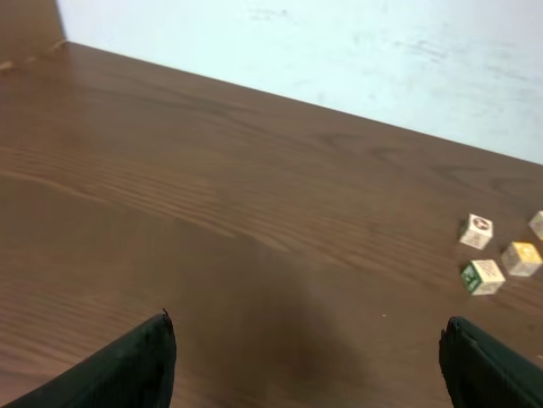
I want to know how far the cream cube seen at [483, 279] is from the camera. 16.1 inches.
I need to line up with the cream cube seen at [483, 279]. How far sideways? 7.7 inches right.
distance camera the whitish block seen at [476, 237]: 18.6 inches.
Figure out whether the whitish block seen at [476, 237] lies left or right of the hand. Right.
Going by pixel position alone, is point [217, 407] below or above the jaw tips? Below.
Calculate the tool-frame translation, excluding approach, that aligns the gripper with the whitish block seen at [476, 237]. 8.5 inches right, 6.8 inches down.
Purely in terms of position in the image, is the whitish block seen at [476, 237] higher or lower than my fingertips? Higher.
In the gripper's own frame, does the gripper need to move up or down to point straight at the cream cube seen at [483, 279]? Down.
